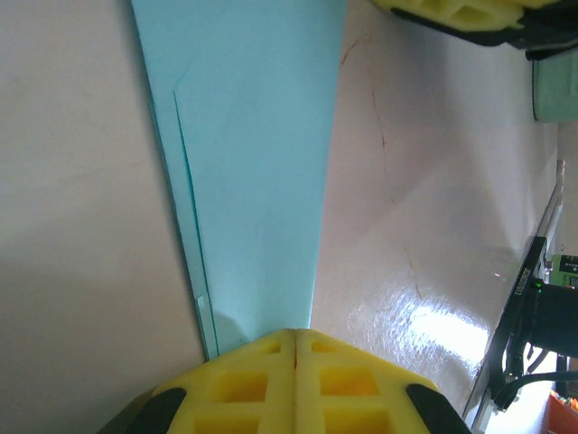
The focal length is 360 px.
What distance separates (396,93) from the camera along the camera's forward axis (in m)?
0.14

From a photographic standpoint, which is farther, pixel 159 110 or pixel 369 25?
pixel 369 25

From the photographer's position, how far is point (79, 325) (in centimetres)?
6.0

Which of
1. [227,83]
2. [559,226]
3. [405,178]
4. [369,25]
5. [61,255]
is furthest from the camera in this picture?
[559,226]

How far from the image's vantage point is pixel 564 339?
0.31 meters

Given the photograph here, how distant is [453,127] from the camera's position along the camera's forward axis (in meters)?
0.18

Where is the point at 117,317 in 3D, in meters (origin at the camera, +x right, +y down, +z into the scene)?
(-0.032, 0.019, 0.065)

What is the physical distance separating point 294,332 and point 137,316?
38 millimetres

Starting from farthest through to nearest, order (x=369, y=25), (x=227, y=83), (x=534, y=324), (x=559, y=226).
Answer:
(x=559, y=226) → (x=534, y=324) → (x=369, y=25) → (x=227, y=83)

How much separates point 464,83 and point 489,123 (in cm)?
5.5

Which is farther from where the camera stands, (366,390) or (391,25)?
(391,25)

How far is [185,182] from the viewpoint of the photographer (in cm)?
7.3

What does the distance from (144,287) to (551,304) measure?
372 mm

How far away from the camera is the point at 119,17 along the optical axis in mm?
61

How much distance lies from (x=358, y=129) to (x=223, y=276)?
6.7 centimetres

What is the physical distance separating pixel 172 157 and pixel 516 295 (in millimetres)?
358

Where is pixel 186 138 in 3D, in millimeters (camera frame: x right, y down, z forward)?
(-21, -16, 72)

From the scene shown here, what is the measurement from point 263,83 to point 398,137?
0.07 metres

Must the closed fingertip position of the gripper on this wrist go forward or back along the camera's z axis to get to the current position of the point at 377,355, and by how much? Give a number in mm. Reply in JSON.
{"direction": "forward", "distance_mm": 47}

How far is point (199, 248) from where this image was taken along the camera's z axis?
76 mm

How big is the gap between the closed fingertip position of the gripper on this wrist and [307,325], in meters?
0.01

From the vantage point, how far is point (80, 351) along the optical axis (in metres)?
0.06

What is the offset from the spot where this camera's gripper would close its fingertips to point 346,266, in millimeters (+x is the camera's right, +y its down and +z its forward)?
(17, -18, 26)

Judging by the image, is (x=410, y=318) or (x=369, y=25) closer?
(x=369, y=25)

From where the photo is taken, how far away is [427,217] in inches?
6.54

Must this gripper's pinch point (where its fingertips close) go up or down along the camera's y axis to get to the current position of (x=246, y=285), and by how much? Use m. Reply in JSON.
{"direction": "up", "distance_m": 0.018}

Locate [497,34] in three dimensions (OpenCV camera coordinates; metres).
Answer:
(0.064, -0.056, 0.109)
